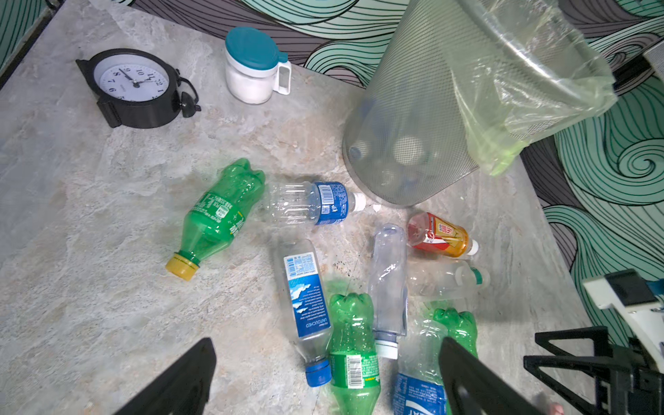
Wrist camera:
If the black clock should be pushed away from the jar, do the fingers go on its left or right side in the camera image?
right
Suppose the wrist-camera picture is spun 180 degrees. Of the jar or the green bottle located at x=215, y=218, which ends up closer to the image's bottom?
the jar
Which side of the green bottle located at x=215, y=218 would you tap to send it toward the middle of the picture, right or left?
left
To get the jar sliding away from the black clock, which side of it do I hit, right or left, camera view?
left
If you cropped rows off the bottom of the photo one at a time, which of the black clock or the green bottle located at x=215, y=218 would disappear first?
the green bottle
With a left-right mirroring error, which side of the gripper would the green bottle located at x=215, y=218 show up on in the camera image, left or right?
right
